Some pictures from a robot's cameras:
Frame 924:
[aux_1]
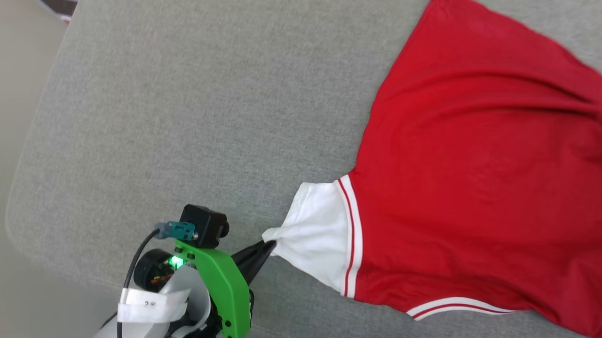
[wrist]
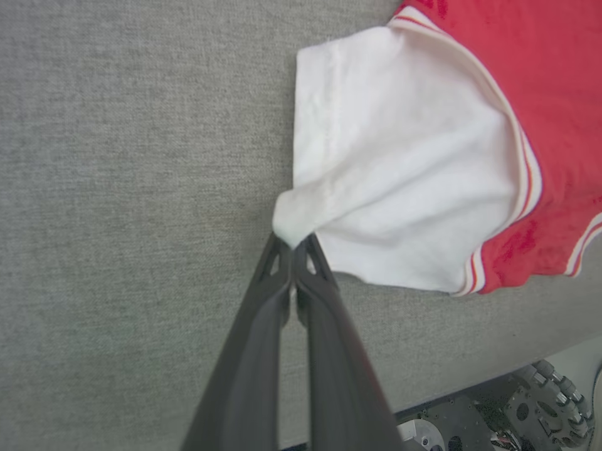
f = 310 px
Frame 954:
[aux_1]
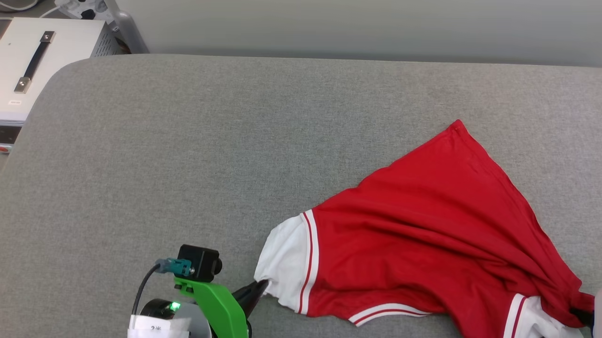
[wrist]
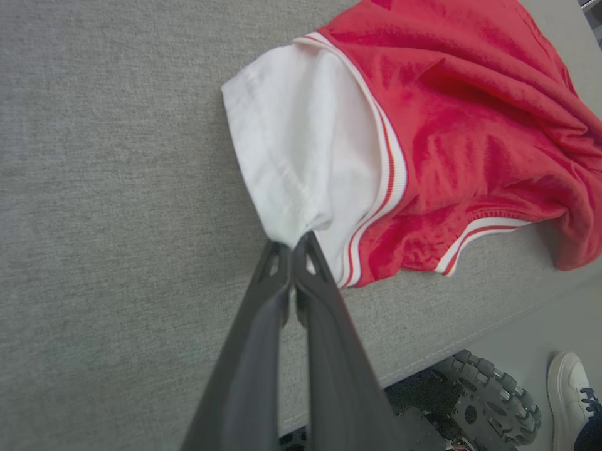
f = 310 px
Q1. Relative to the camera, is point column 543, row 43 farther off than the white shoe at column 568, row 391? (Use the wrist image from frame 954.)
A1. No

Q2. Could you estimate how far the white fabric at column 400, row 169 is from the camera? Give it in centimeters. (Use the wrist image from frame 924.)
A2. 11.8cm

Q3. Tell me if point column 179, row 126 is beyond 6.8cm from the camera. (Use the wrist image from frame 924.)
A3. Yes

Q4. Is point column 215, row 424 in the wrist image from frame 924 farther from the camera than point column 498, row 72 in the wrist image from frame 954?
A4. No

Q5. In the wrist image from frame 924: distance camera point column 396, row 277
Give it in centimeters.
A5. 14.3cm

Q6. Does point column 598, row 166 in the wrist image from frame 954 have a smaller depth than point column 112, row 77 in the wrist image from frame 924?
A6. No

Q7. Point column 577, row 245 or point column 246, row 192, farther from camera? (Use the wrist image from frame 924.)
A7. Point column 577, row 245

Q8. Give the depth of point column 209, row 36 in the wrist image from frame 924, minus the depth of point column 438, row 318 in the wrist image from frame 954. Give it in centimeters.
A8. -9.3cm

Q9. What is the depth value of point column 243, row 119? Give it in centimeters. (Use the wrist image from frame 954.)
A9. 13.0cm

